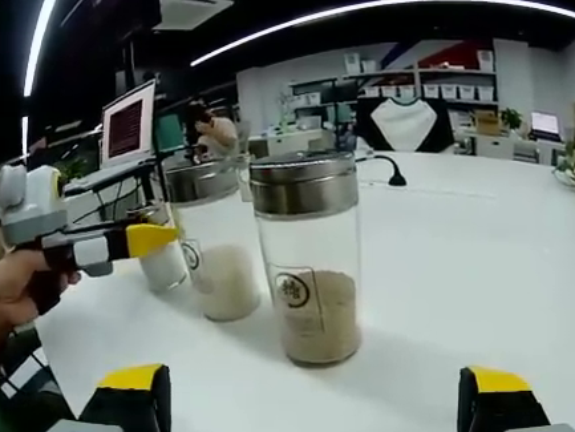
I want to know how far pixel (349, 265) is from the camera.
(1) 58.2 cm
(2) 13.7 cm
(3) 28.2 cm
2
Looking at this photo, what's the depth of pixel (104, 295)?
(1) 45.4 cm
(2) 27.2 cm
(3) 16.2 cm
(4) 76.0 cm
2
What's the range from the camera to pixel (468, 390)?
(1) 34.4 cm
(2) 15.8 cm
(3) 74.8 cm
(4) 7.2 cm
4
